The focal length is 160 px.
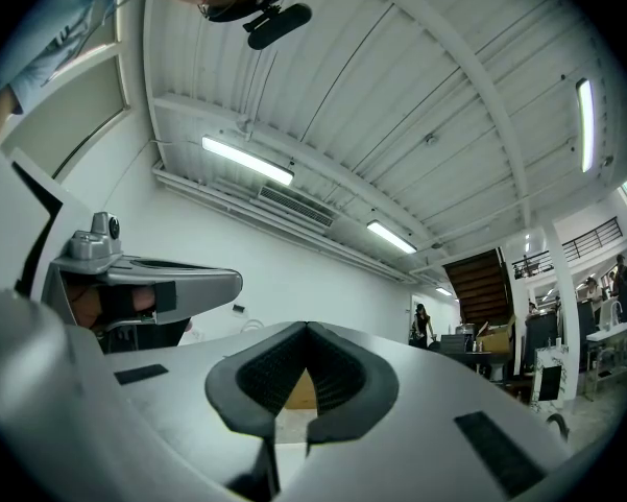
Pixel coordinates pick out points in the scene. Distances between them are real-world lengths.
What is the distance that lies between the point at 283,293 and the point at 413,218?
8.277ft

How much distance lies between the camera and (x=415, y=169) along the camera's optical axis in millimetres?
1552

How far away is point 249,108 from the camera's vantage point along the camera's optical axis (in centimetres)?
123.1

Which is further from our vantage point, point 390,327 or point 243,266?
point 390,327

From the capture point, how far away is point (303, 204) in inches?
96.02

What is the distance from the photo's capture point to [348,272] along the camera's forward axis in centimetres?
371.1

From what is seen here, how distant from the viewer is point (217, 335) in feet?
6.643

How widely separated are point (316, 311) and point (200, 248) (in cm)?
241.3

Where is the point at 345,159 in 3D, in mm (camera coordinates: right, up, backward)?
(387, 1074, -1669)

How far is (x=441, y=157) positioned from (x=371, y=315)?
11.362ft

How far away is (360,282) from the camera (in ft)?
12.431

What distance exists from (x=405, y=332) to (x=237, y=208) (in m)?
5.258

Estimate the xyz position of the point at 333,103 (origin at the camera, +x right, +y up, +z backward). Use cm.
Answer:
(20.3, 139.2, -115.2)

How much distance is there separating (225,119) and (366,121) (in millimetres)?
1457

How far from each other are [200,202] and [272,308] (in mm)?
2203

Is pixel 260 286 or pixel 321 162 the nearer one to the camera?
pixel 321 162

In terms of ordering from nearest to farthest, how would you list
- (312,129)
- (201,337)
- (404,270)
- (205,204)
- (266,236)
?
(312,129)
(201,337)
(205,204)
(266,236)
(404,270)

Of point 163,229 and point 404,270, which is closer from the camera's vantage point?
point 163,229

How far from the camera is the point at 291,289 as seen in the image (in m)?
2.894

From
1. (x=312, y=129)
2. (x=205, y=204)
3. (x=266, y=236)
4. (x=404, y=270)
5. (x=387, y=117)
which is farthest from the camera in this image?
(x=404, y=270)

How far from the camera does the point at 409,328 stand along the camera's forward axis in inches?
162.48

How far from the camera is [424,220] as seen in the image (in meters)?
2.209

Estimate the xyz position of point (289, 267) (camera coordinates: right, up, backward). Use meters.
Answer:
(-0.467, -0.327, -3.037)
